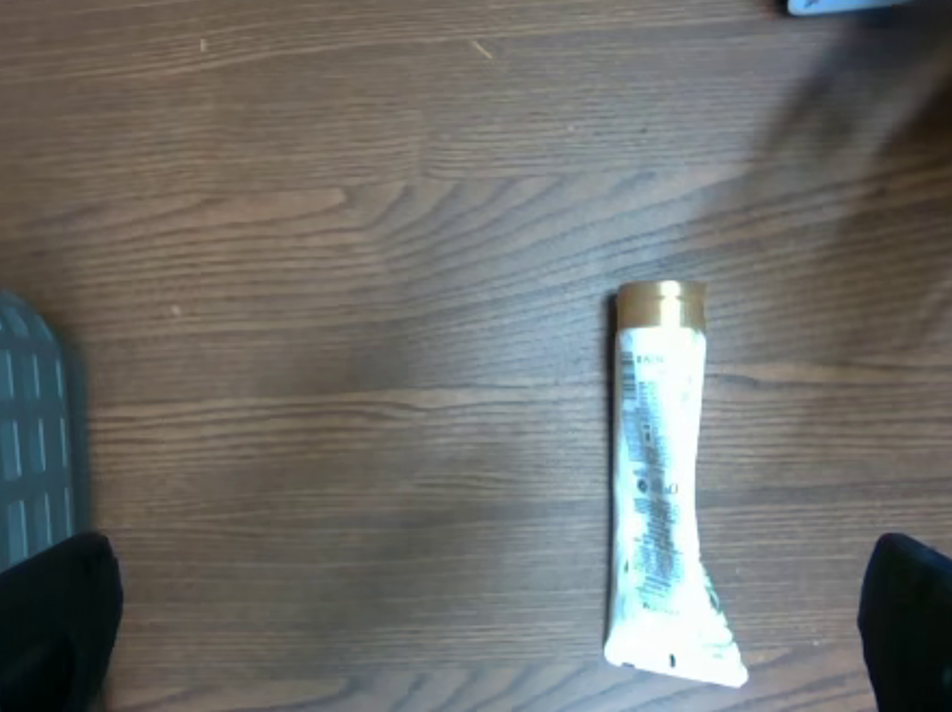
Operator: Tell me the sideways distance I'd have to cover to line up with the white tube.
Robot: right 3.8in
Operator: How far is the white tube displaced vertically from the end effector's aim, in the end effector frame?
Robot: down 9.0in
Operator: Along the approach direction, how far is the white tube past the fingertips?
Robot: about 7.3in
